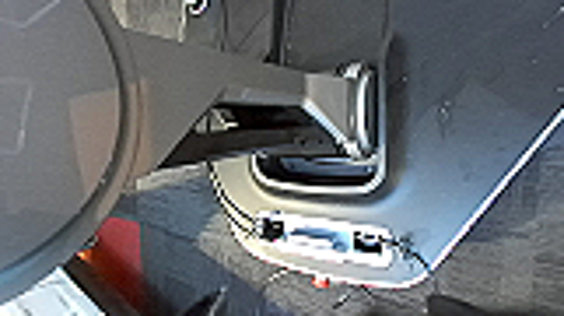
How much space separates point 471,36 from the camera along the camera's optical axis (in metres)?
0.384

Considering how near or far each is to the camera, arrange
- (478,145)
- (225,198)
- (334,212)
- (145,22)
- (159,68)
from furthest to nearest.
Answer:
(145,22)
(225,198)
(334,212)
(478,145)
(159,68)

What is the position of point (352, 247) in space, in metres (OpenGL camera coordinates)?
(0.104, -0.133, -0.456)

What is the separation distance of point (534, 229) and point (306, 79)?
0.581 m

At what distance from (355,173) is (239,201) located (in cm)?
21.8

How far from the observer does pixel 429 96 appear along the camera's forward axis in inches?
16.01

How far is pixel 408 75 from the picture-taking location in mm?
420

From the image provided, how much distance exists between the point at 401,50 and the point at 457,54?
0.069 metres

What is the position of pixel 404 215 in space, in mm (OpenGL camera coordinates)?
(167, -79, -420)

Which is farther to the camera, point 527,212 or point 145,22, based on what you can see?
point 145,22

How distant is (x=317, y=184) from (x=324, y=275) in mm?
136

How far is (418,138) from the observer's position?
413 mm

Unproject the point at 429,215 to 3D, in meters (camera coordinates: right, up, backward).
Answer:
(0.193, -0.076, -0.405)

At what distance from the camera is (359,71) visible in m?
0.381

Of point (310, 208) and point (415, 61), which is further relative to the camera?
point (310, 208)

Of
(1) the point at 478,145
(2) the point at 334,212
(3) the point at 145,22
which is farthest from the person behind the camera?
(3) the point at 145,22

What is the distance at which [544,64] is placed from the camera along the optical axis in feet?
1.142

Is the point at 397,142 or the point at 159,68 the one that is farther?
the point at 397,142

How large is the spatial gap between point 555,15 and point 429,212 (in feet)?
0.854

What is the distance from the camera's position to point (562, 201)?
0.564 m

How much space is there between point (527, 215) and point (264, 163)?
1.690 feet

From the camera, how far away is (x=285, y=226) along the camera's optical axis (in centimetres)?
51.5

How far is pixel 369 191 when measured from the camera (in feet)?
1.452
